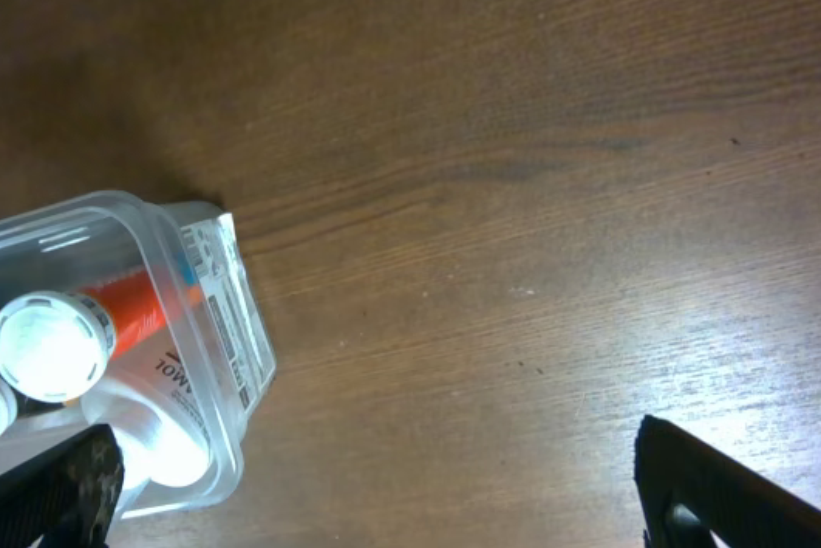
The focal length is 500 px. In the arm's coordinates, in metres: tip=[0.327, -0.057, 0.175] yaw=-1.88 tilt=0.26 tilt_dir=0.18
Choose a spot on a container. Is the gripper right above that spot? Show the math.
Container: at (231, 361)
Spot straight below the gripper: (402, 266)
Error right in the picture ≈ -0.073 m
Error up in the picture ≈ -0.034 m
Picture right, in the arm's axes = (cos(yaw), sin(yaw)) = (cos(-1.88), sin(-1.88)) = (-0.304, -0.953)
Picture up, in the arm's axes = (-sin(yaw), cos(yaw)) = (0.953, -0.304)
Move = error right · picture right + error up · picture up = -0.073 · (-0.304, -0.953) + (-0.034) · (0.953, -0.304) = (-0.010, 0.080) m
New position = tip + move = (0.327, -0.057) + (-0.010, 0.080) = (0.317, 0.023) m
Distance to move = √((-0.010)² + 0.080²) = 0.081 m
Lined up (within 0.02 m)? 0.081 ≥ 0.02, so no
